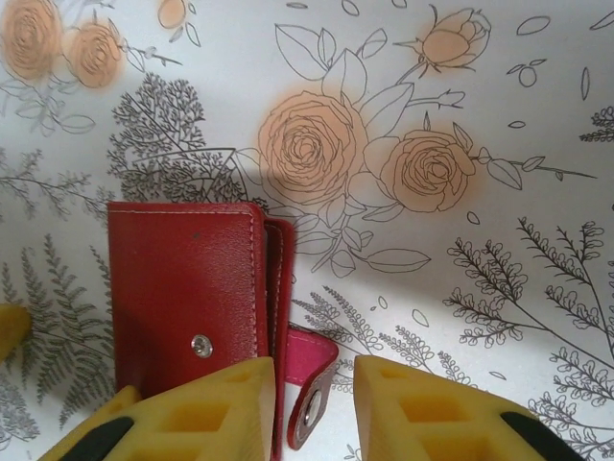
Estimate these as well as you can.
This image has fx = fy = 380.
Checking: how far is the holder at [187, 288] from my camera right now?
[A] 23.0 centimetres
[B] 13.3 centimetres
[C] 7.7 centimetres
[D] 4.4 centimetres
B
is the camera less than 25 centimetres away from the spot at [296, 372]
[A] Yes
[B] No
A
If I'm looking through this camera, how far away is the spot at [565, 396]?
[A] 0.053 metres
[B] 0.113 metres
B
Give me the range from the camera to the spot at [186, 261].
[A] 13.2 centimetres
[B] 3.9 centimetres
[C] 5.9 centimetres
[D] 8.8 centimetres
A
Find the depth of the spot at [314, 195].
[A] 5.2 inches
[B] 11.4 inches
A
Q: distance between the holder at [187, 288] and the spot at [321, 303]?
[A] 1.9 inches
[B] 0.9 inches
A
